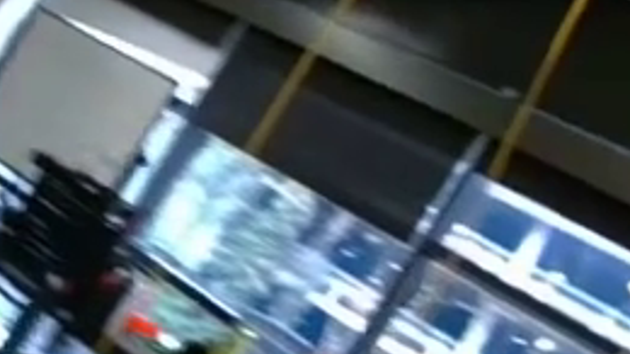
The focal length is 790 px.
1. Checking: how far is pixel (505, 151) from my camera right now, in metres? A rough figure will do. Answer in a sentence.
It's about 3.7m away.
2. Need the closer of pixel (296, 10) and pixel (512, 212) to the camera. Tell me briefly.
Looks like pixel (512, 212).
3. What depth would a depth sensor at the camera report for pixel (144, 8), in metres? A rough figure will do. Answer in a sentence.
It's roughly 4.6m from the lens.
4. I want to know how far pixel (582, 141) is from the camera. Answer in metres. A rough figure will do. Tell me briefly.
Approximately 3.6m.
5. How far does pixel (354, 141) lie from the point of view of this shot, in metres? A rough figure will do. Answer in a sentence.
The camera is 4.0m from pixel (354, 141).
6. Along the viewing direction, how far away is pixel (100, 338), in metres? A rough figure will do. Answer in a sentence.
I'd say 2.5m.
